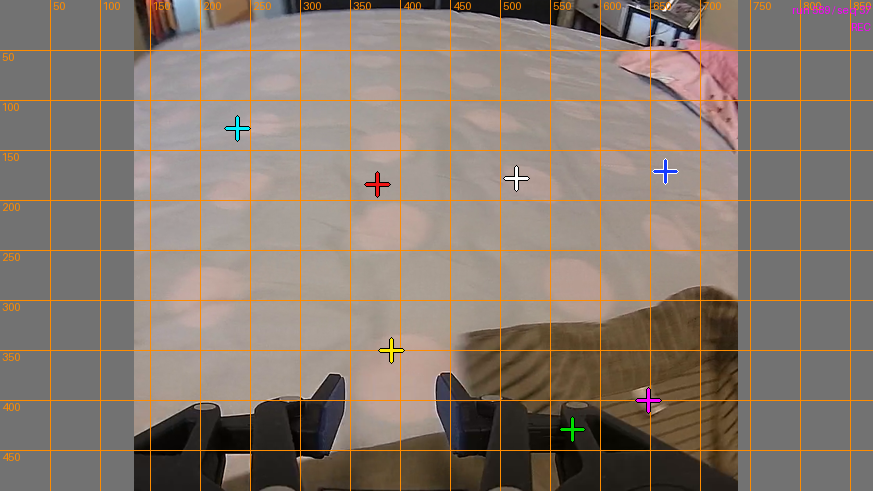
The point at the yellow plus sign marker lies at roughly 26 cm from the camera.
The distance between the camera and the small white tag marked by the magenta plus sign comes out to 23 cm.
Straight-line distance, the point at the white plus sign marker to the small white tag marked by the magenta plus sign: 26 cm.
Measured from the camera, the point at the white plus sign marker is 42 cm away.
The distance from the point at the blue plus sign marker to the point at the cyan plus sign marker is 60 cm.
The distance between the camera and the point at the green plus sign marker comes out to 8 cm.
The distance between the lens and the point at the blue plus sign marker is 49 cm.
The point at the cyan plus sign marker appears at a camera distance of 45 cm.
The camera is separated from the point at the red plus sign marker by 38 cm.
